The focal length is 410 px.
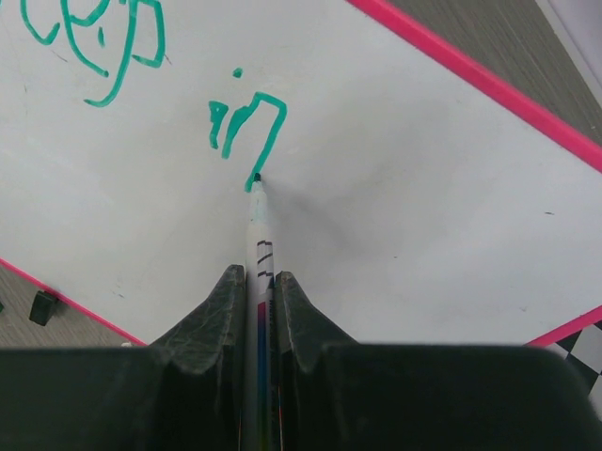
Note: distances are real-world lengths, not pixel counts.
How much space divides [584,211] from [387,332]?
0.358ft

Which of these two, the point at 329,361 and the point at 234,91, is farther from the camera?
the point at 234,91

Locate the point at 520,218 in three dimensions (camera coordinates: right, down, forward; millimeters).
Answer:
(90, -3, 174)

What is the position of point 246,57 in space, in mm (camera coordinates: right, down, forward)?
(-21, -65, 157)

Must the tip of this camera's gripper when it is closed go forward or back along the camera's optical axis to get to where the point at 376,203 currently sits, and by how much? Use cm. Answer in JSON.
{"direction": "forward", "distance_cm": 3.6}

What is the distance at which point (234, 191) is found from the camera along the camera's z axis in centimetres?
19.6

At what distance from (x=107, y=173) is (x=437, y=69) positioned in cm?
16.4

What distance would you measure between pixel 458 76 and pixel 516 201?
0.189ft

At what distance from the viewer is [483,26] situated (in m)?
0.419

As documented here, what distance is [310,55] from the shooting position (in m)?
0.153

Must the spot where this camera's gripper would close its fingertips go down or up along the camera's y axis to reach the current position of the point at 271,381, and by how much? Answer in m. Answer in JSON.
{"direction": "down", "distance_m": 0.019}

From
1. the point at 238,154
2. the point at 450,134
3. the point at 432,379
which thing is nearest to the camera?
the point at 432,379

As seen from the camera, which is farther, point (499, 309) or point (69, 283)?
point (69, 283)

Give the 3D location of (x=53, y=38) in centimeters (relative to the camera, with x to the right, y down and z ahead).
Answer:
(-10.8, -8.2, 16.9)

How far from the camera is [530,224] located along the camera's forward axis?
0.175m

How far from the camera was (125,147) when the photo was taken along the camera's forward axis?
7.69 inches

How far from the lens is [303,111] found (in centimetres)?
16.6

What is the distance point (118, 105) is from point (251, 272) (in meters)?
0.108

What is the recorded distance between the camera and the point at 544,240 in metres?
0.177

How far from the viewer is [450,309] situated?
0.209 metres

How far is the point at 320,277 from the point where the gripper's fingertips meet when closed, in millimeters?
73

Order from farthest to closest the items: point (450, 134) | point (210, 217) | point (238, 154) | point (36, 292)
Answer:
1. point (36, 292)
2. point (210, 217)
3. point (238, 154)
4. point (450, 134)

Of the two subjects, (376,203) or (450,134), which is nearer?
(450,134)

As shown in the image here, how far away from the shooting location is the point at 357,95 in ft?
0.518

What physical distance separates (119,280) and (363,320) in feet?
0.521

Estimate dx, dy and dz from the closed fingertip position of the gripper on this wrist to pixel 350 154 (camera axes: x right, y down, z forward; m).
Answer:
(0.035, -0.050, 0.024)

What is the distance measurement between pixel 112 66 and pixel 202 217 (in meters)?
0.082
